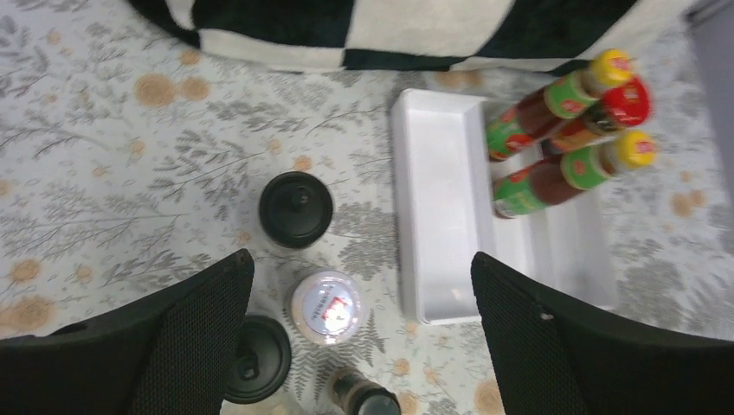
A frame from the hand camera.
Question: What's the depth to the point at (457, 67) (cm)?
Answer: 48.9 centimeters

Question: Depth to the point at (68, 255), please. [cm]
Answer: 34.3 centimeters

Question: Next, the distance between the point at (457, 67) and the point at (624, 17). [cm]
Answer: 18.8 centimeters

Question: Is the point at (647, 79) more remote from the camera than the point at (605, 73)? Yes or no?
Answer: Yes

